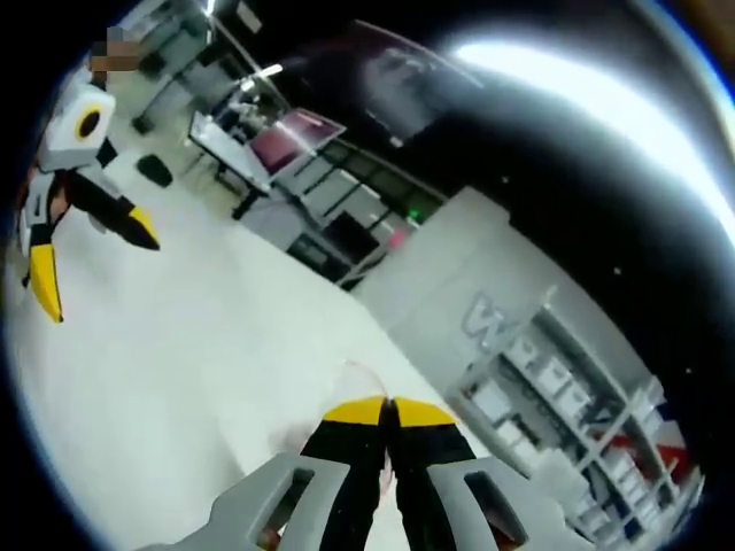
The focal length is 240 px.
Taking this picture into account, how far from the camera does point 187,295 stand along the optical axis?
0.243 metres

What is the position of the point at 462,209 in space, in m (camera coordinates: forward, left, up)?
(3.006, -1.054, 1.014)

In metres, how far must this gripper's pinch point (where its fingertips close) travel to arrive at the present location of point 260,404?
0.198

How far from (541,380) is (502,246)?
1746 millimetres

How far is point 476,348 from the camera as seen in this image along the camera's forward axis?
2.581 meters

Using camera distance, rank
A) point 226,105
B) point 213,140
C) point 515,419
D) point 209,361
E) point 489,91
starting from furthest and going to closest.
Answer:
point 226,105 > point 515,419 > point 489,91 > point 213,140 > point 209,361

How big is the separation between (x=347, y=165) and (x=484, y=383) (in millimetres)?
4475

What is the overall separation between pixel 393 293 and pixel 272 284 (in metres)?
2.457

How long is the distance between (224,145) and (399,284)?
2596 mm

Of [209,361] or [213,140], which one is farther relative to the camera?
[213,140]

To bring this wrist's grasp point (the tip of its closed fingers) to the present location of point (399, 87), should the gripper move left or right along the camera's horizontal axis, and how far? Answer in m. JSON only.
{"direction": "right", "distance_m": 0.034}

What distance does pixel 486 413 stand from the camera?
2003 millimetres

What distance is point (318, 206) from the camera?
14.457 feet

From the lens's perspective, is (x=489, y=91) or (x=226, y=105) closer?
(x=489, y=91)

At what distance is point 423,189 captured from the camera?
3.885 meters

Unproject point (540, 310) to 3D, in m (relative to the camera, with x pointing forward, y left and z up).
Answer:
(1.985, -1.513, -0.236)

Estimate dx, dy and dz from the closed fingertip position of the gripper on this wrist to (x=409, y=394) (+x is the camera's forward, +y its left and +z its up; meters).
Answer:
(0.578, -0.072, -0.283)

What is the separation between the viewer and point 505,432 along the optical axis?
6.012 feet

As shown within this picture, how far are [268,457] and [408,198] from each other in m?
4.148

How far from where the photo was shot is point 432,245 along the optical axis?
117.46 inches

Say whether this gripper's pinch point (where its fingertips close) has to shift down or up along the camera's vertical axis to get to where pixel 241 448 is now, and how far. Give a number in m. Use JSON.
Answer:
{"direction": "down", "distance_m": 0.095}

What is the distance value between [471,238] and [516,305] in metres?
1.000

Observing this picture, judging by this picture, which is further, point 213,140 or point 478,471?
point 213,140

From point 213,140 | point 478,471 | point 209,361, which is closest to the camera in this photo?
point 478,471

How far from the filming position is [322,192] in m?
4.468

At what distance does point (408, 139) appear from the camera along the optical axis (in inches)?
20.30

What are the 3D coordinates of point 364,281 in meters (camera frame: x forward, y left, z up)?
(3.092, 0.228, 0.052)
